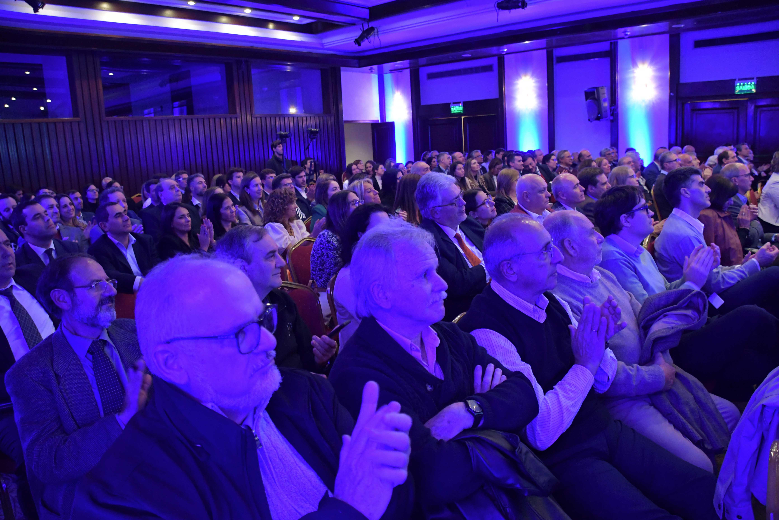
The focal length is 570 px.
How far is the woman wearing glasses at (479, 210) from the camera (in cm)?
466.8
